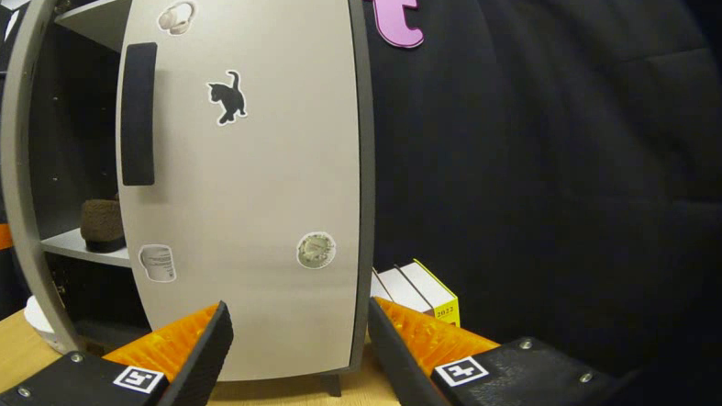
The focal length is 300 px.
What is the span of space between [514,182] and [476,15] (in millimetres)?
656

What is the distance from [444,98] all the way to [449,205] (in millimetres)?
358

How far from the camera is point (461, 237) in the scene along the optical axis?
0.880 metres

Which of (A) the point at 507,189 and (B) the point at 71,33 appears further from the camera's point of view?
(A) the point at 507,189

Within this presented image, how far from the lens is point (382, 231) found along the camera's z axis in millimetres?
855

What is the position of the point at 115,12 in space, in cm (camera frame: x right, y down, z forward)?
(-38.9, -35.5, 24.9)

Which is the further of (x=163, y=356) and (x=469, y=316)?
(x=469, y=316)

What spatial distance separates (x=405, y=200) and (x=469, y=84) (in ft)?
1.503

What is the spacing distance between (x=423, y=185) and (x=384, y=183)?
0.381 ft

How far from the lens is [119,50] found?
40.1cm

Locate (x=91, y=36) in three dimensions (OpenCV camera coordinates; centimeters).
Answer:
(-50.2, -35.7, 28.6)

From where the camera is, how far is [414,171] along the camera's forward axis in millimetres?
834

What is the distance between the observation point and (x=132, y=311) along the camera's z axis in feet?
1.386

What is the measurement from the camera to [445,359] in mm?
98

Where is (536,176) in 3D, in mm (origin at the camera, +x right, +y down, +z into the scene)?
(562, -68, 805)

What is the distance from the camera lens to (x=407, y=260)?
0.877 metres

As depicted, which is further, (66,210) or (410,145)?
(410,145)

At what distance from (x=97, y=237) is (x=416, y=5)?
1088 millimetres

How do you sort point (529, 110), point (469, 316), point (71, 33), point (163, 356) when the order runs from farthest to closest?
point (469, 316), point (529, 110), point (71, 33), point (163, 356)

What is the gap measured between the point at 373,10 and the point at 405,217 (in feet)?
2.397

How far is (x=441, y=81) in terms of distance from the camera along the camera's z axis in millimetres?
801

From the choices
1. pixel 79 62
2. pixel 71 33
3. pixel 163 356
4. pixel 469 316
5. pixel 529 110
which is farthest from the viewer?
pixel 469 316

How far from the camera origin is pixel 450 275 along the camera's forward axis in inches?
35.39
